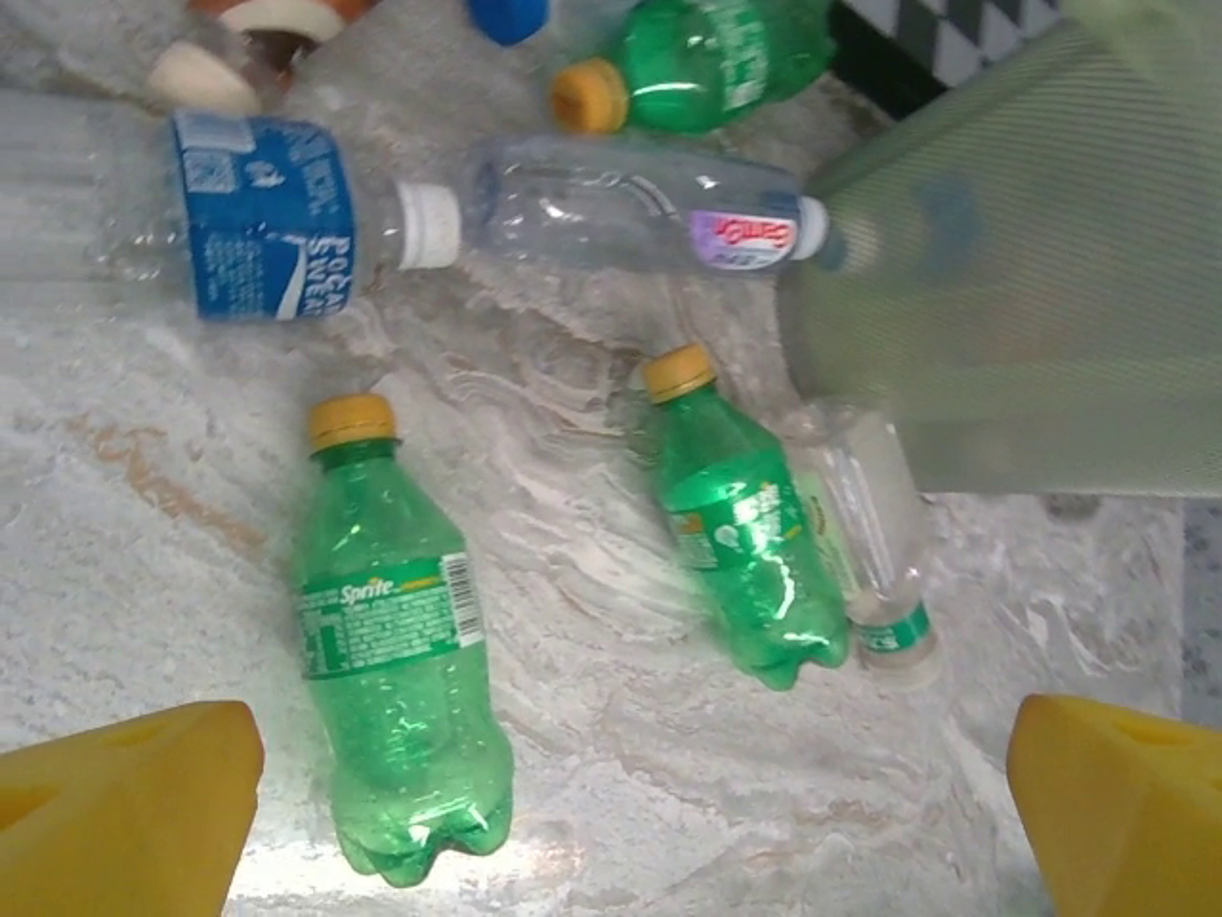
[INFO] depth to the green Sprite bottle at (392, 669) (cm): 23.4
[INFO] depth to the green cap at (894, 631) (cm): 39.0
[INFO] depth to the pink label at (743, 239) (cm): 33.9
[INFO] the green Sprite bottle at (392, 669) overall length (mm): 155
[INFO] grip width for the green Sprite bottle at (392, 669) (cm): 5.8
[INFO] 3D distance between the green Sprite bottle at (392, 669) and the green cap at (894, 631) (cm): 26.6
